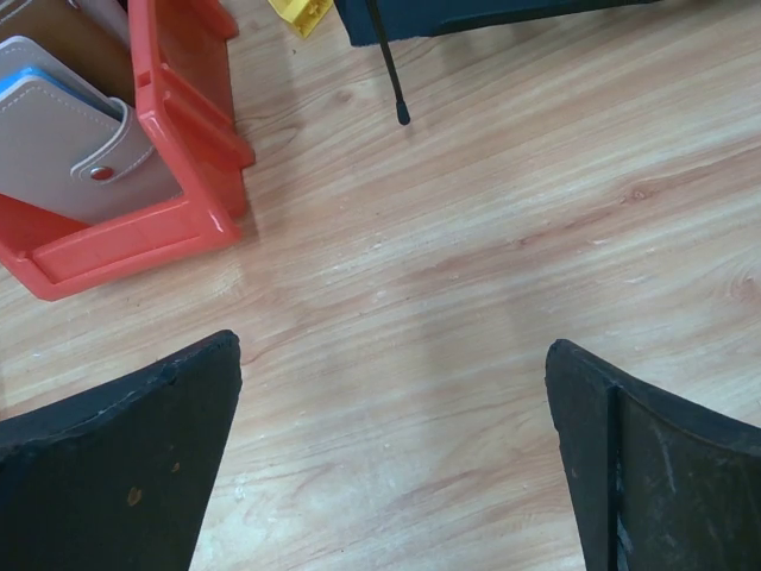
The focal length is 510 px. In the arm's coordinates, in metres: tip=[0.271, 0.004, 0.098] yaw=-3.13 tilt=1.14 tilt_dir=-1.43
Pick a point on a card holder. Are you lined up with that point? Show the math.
Card holder: at (41, 149)
Spot straight below the gripper: (450, 367)
Error right in the picture ≈ -0.160 m
Error up in the picture ≈ 0.089 m
Picture right, in the arm's axes = (cos(yaw), sin(yaw)) = (cos(-3.13), sin(-3.13)) = (-1.000, -0.012)
Picture up, in the arm's axes = (-sin(yaw), cos(yaw)) = (0.012, -1.000)
Move = error right × picture right + error up × picture up = -0.160 × (-1.000, -0.012) + 0.089 × (0.012, -1.000) = (0.161, -0.087) m
Target = tip + move = (0.271, 0.004) + (0.161, -0.087) = (0.432, -0.083) m
Distance to move = √(0.161² + (-0.087)²) = 0.183 m
Lined up (within 0.02 m)? 0.183 ≥ 0.02, so no
